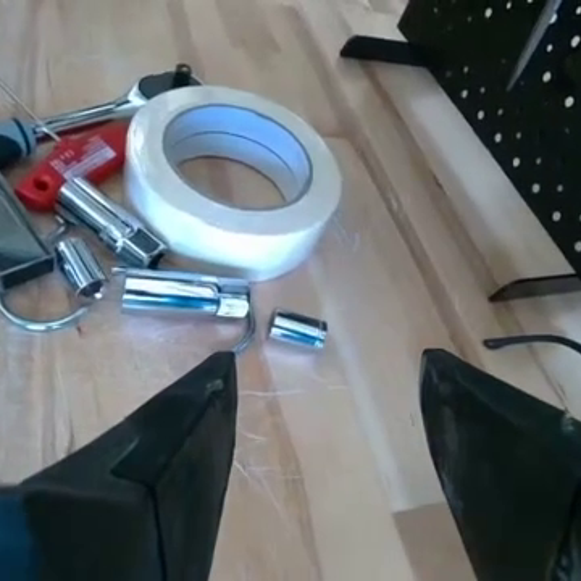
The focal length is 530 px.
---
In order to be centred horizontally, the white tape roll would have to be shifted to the right.
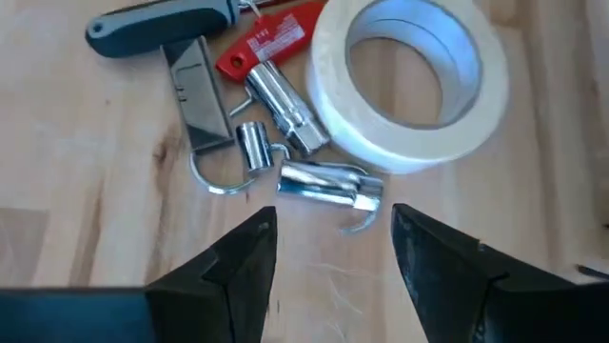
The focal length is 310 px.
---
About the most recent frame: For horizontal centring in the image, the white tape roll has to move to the left.
